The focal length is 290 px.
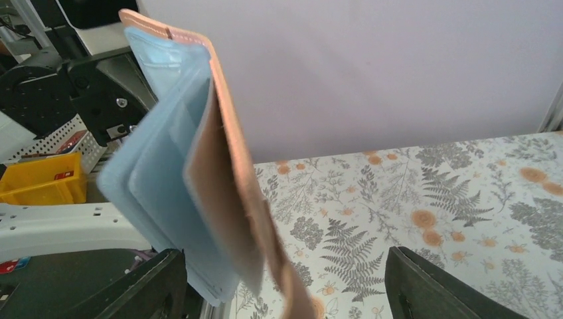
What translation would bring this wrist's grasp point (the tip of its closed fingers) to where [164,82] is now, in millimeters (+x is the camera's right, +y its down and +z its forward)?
(-60, -73, 43)

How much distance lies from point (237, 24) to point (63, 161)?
0.544 metres

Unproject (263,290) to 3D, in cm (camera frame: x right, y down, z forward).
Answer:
(-2.9, 20.0, 44.2)

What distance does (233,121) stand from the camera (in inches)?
3.24

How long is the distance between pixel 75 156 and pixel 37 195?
0.124 metres

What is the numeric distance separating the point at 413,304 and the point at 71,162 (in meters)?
0.833

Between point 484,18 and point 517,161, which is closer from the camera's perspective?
point 484,18

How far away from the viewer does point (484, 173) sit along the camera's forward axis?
1.802ft

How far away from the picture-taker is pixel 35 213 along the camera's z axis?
1.187 ft

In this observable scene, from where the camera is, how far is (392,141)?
2.241ft

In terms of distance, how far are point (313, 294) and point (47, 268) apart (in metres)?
0.507

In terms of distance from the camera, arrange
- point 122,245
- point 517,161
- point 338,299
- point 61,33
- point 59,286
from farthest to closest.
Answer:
point 517,161 > point 59,286 > point 338,299 > point 122,245 > point 61,33

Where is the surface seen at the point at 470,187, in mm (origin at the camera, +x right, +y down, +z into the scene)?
(353, 47, 531)

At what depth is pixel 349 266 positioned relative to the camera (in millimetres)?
450

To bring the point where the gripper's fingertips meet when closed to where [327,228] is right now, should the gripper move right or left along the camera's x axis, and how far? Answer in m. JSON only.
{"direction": "right", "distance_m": 0.079}

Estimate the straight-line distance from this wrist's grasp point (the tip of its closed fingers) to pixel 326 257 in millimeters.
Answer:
400

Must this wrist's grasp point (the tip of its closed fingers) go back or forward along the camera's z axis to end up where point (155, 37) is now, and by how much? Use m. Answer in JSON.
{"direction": "forward", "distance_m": 0.031}

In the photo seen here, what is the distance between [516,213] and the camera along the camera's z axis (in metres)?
0.472

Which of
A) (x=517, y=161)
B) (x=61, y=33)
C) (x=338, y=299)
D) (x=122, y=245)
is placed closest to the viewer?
(x=61, y=33)

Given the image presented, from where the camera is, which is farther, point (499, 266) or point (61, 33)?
point (499, 266)

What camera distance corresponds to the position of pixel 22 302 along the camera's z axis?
1.607ft

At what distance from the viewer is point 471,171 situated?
1.833ft

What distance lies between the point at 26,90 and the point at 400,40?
561mm

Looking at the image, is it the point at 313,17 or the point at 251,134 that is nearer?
the point at 313,17

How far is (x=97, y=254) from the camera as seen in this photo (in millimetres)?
545

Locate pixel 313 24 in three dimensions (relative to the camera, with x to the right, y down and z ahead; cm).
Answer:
(5.7, -25.5, 52.5)

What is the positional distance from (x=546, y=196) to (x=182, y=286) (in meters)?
0.628
